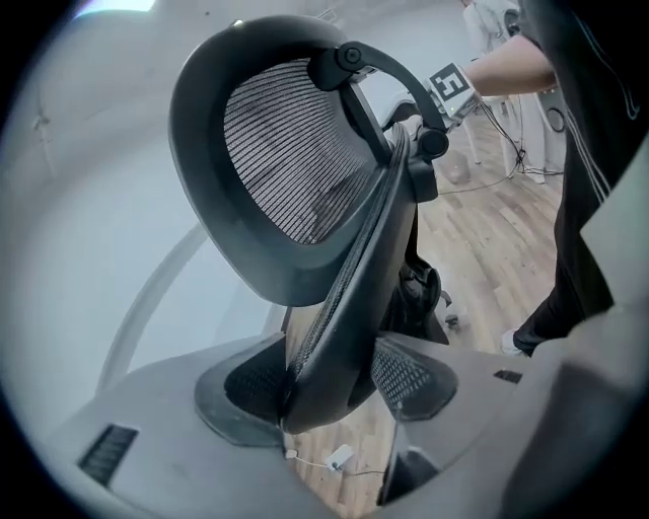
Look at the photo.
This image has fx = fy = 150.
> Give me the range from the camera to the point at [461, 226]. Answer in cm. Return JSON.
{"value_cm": 94.4}
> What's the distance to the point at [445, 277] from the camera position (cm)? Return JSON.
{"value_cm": 86.4}
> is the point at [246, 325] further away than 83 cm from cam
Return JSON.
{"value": true}
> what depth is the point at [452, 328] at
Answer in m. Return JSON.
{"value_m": 0.667}
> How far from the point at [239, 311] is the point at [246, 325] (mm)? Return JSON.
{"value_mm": 154}
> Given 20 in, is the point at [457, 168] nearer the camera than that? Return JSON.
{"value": false}
